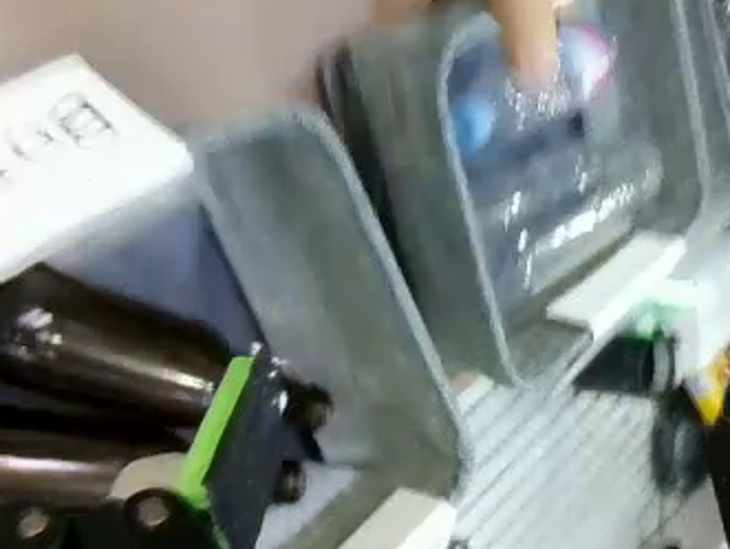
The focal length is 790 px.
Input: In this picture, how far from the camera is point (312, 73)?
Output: 46.7 centimeters
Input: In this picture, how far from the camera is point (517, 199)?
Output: 57.7 centimeters
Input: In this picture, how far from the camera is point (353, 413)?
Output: 45.8 centimeters
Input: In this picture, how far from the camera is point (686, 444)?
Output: 113.6 centimeters
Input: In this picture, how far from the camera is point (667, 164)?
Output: 64.2 centimeters
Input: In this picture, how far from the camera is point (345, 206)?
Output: 37.9 centimeters
